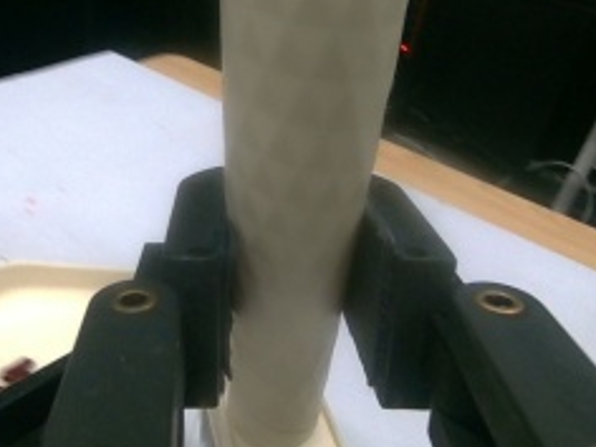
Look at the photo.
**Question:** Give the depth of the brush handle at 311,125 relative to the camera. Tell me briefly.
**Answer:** It's 72 millimeters away.

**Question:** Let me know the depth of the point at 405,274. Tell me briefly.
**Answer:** Close to 78 millimeters.

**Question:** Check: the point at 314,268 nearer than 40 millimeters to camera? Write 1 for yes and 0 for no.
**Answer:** 0

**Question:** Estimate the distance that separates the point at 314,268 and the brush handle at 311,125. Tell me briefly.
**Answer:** The distance is about 26 millimeters.

